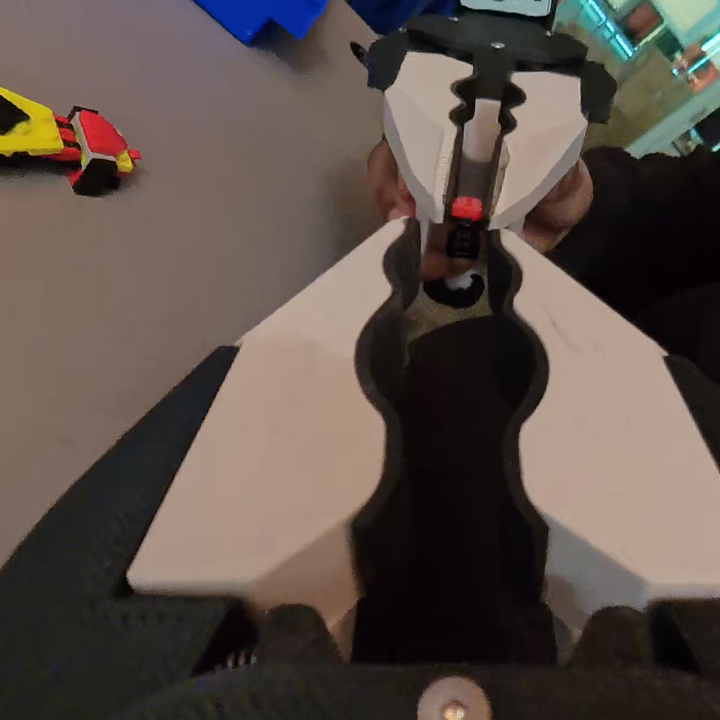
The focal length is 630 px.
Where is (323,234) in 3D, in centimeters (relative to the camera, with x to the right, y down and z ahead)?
(-1.5, -6.6, 32.3)

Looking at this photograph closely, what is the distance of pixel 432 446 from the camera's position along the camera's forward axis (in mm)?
247

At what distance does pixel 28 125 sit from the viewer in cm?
20.6

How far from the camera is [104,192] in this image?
23.8 cm

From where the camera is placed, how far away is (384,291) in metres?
0.107

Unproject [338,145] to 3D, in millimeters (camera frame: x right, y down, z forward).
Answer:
(-10, -136, 385)

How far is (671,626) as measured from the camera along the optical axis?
0.060 metres

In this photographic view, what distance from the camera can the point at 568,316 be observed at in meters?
0.097

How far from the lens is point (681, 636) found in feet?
0.195

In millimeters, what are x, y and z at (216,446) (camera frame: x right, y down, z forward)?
(-17, 10, 85)

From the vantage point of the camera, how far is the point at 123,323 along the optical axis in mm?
216

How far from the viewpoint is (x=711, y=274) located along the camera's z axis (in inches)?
13.30
